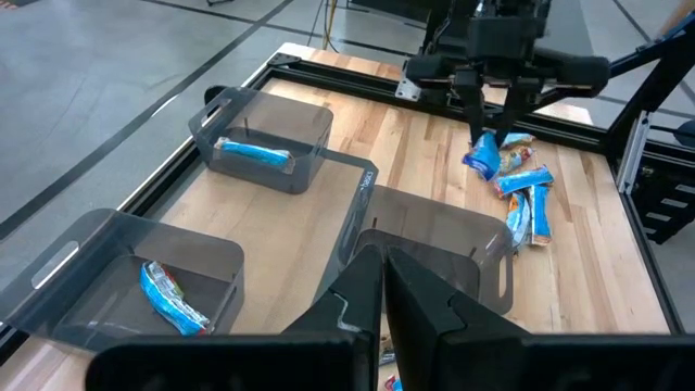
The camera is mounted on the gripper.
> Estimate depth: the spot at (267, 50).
Approximately 2717 millimeters.
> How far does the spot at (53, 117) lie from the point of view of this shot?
Estimated at 1975 millimeters.
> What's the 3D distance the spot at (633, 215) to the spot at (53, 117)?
Close to 2617 millimeters.
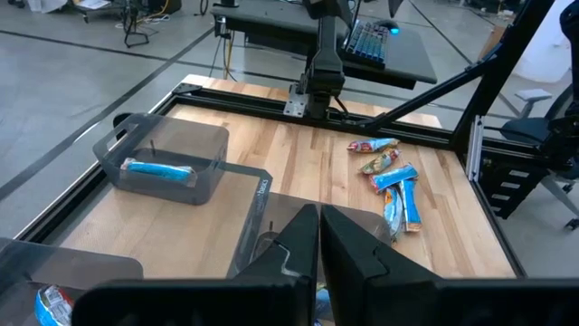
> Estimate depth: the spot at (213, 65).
Approximately 3046 millimeters.
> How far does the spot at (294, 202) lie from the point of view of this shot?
Estimated at 446 millimeters.
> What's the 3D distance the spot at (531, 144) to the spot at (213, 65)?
Close to 2881 millimeters.
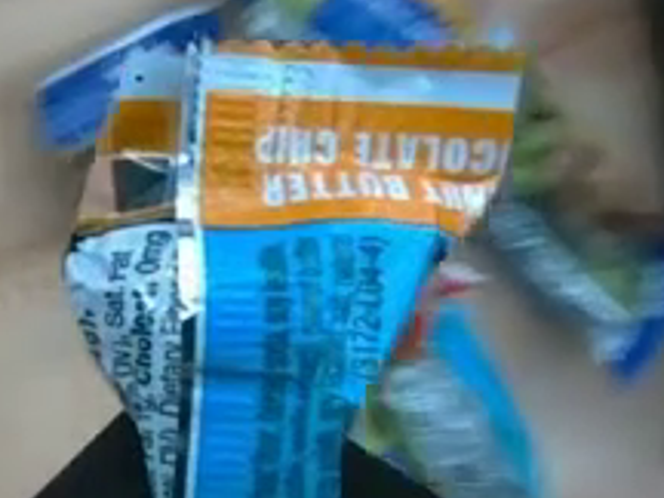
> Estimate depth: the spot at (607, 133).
Approximately 241 millimeters.
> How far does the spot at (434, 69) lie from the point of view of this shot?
Estimated at 82 millimeters.
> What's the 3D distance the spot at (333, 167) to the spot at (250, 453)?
Close to 23 millimeters.
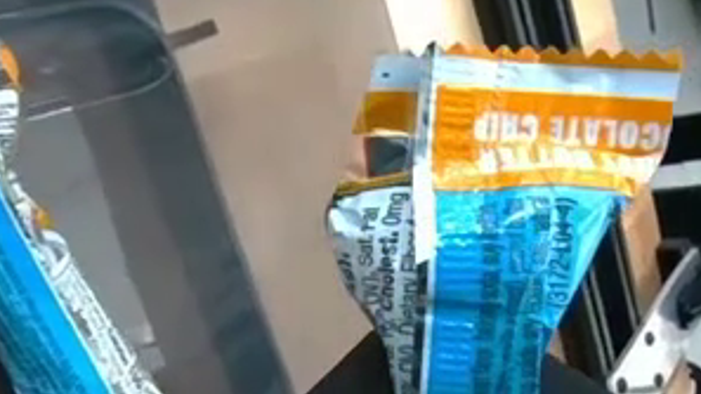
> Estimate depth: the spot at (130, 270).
Approximately 228 millimeters.
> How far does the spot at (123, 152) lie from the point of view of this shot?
Estimated at 230 millimeters.
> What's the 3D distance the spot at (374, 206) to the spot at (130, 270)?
Close to 160 millimeters.
